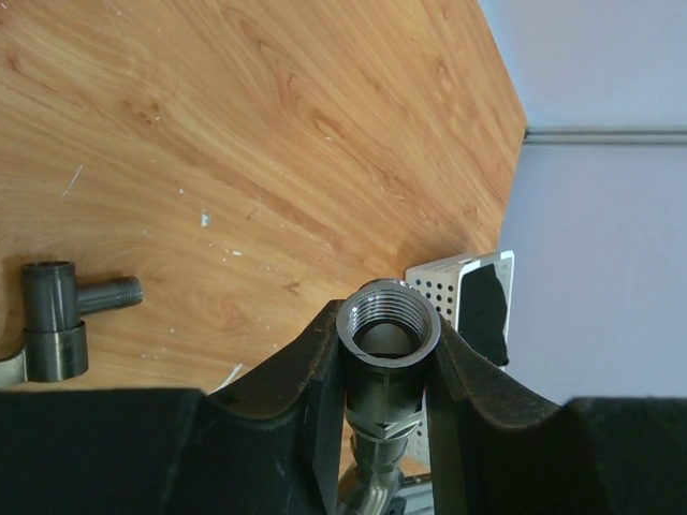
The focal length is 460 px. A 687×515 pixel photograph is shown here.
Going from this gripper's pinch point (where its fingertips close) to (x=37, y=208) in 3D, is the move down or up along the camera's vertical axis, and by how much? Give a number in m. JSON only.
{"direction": "up", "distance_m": 0.047}

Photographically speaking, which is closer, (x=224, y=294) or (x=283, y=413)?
(x=283, y=413)

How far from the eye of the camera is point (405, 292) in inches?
5.19

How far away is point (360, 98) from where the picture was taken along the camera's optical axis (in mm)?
489

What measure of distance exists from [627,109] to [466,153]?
1.210 ft

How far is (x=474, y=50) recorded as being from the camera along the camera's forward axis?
0.69 m

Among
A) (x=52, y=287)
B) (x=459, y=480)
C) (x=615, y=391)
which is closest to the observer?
(x=459, y=480)

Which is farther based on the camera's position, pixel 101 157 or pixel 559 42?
pixel 559 42

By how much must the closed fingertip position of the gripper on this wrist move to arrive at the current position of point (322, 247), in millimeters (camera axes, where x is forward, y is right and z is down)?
(326, -34, -30)

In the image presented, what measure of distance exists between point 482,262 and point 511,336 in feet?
1.12

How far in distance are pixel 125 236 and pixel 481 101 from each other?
23.74 inches

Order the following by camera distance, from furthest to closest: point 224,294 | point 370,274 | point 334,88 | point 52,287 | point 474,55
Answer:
point 474,55, point 370,274, point 334,88, point 224,294, point 52,287

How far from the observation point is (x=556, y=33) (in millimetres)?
702

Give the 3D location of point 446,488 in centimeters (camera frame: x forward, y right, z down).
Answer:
(8.2, 1.9, 4.2)

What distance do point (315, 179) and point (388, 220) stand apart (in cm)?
14.1

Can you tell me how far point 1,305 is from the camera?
0.889 feet

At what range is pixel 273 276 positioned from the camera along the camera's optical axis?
0.43 m

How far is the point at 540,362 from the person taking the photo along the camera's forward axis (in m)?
0.83

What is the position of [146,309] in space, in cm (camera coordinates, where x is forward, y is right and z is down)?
(33.6, -13.6, 3.6)

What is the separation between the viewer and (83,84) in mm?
287

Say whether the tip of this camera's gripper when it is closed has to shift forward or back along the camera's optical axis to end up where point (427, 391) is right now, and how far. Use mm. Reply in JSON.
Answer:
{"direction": "back", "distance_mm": 35}

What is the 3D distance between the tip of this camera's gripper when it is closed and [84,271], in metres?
0.23

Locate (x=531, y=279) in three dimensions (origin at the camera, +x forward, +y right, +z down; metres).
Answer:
(0.892, 0.376, 0.044)

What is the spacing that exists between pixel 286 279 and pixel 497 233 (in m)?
0.56

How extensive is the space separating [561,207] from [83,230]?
0.86 meters

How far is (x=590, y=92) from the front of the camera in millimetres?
800

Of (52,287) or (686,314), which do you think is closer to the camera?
(52,287)
